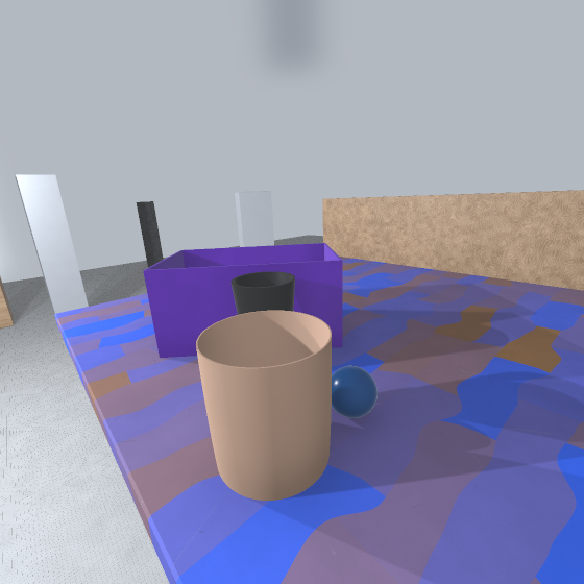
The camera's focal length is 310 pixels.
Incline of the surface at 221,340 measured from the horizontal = 90 degrees
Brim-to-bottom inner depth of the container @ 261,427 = 9 centimeters
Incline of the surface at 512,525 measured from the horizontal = 0 degrees
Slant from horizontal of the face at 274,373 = 90 degrees
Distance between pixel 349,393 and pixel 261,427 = 9 centimeters
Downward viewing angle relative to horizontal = 17 degrees
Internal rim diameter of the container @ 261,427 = 9 centimeters
